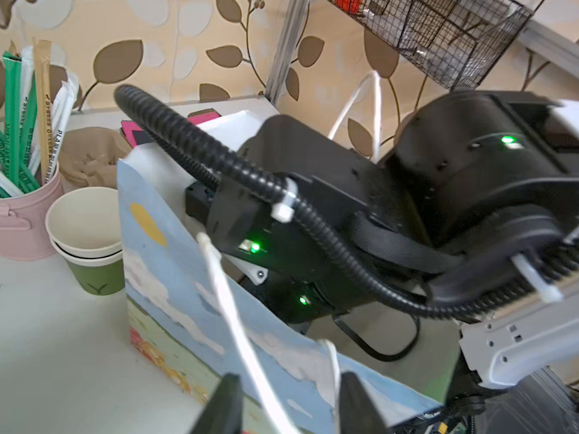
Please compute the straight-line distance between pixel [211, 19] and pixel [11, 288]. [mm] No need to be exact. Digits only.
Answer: 613
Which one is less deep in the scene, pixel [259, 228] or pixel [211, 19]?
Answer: pixel [259, 228]
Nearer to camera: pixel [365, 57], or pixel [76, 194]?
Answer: pixel [76, 194]
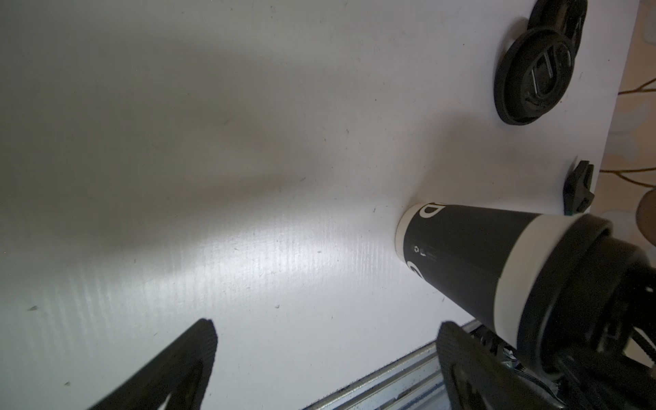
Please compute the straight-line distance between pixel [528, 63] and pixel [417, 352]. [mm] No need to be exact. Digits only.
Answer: 306
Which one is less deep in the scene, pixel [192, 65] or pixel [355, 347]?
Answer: pixel [192, 65]
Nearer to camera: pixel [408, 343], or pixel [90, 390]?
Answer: pixel [90, 390]
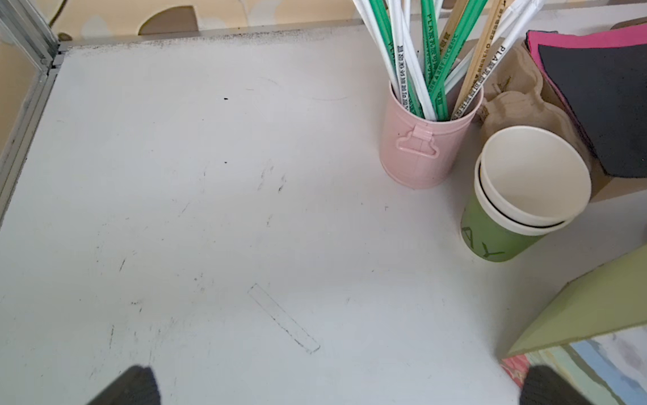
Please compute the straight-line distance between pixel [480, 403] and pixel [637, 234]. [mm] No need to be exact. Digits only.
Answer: 258
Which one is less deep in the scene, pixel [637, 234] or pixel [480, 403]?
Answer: pixel [480, 403]
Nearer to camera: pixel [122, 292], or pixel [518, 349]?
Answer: pixel [518, 349]
